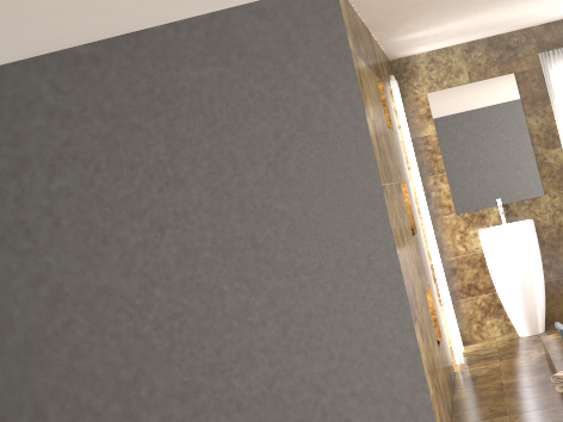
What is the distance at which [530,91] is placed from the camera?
8.77m

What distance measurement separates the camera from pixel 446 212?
8.94 meters

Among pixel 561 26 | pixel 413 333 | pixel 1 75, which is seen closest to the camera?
pixel 413 333

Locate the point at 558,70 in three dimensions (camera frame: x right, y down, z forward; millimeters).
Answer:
(2381, -1200, 8710)

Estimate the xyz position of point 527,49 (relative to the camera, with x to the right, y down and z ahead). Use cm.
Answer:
(213, -139, 876)

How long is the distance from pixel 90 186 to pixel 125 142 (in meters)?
0.30

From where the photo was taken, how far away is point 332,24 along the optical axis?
17.1 feet

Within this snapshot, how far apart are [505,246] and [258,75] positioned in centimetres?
380

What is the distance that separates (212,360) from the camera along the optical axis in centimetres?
540

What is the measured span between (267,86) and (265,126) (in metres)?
0.21

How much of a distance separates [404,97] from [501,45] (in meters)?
0.95

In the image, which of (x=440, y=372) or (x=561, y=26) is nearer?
(x=440, y=372)

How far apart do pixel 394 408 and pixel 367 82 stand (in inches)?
70.6

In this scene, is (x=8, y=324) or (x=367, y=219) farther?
(x=8, y=324)

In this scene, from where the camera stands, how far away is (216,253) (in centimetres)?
538

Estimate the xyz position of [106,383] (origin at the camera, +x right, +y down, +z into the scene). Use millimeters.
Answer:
(-894, 865, 5502)

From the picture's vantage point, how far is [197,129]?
5.37 meters

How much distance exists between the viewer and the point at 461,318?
29.4 ft

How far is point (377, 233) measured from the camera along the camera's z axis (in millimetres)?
5227

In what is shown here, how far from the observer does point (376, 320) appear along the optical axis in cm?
525

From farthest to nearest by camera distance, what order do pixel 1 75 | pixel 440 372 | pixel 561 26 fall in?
1. pixel 561 26
2. pixel 440 372
3. pixel 1 75

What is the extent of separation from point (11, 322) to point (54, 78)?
4.27 ft
